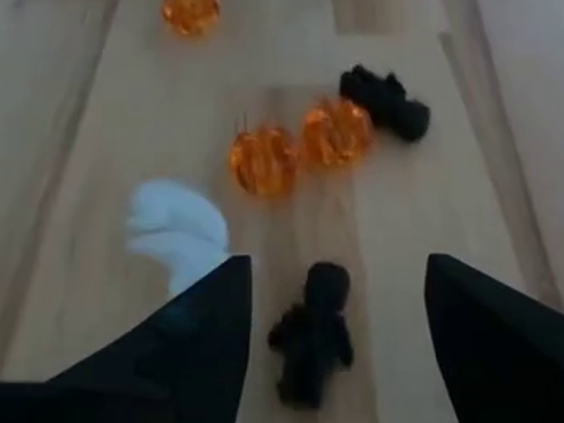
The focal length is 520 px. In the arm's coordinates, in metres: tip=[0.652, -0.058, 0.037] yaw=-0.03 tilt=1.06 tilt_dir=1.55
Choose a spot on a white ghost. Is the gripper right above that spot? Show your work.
White ghost: at (178, 233)
Spot straight below the gripper: (329, 332)
Gap right in the image ≈ -0.042 m
Gap up in the image ≈ 0.027 m
Image right, in the arm's axes = (cos(yaw), sin(yaw)) = (cos(-0.03), sin(-0.03)) = (1.000, -0.030)
Image up, in the arm's axes = (-sin(yaw), cos(yaw)) = (0.030, 1.000)
Move = gap right × image right + gap up × image up = -0.042 × (1.000, -0.030) + 0.027 × (0.030, 1.000) = (-0.041, 0.028) m
Target = tip + move = (0.652, -0.058) + (-0.041, 0.028) = (0.611, -0.030) m
Distance to move = √((-0.041)² + 0.028²) = 0.050 m
Lined up (within 0.02 m)? 0.050 ≥ 0.02, so no
